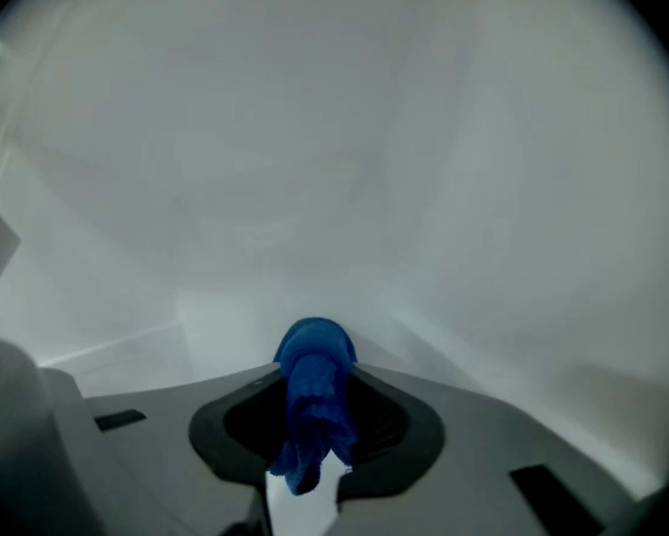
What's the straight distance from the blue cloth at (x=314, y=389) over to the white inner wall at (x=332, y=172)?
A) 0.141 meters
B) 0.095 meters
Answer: A
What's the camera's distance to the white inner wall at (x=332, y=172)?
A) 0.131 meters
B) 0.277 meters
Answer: A
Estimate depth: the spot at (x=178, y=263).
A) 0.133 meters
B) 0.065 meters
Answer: A
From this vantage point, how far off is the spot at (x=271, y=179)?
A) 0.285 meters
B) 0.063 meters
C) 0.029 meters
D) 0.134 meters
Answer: D
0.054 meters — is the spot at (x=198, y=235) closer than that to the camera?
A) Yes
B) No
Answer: B
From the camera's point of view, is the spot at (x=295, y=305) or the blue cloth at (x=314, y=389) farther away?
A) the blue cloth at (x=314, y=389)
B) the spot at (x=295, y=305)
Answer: B
